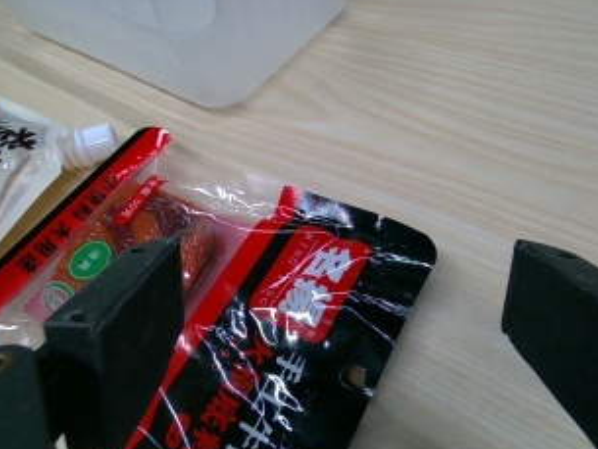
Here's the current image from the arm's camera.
How far is the table located at x=573, y=118 to the point at x=185, y=24?
(A) 138.4 centimetres
(B) 19.1 centimetres
(C) 36.9 centimetres
(D) 71.5 centimetres
B
Of the two, the point at x=446, y=44 and the table located at x=573, y=118, which one is farther back?
(A) the point at x=446, y=44
(B) the table located at x=573, y=118
A
The point at x=59, y=373 to the point at x=446, y=44, how far?
(A) 25.7 centimetres
(B) 5.4 centimetres
(C) 2.5 centimetres
(D) 11.8 centimetres
A
depth of the point at x=59, y=373
(A) 6.4 centimetres
(B) 19.8 centimetres
(C) 11.3 centimetres
(D) 34.7 centimetres
A
the point at x=579, y=193 vs the point at x=414, y=75, which is further away
(A) the point at x=579, y=193
(B) the point at x=414, y=75
B
Find the real distance, not the image one, between the point at x=579, y=193 and the point at x=210, y=181.
(A) 3.0 centimetres
(B) 16.6 centimetres
(C) 9.3 centimetres
(D) 5.3 centimetres
B
How far away does the point at x=185, y=24 sit from the point where this was shot?
(A) 33.0 centimetres
(B) 19.7 centimetres
B
The point at x=210, y=181 — depth?
(A) 20.9 centimetres
(B) 10.2 centimetres
A
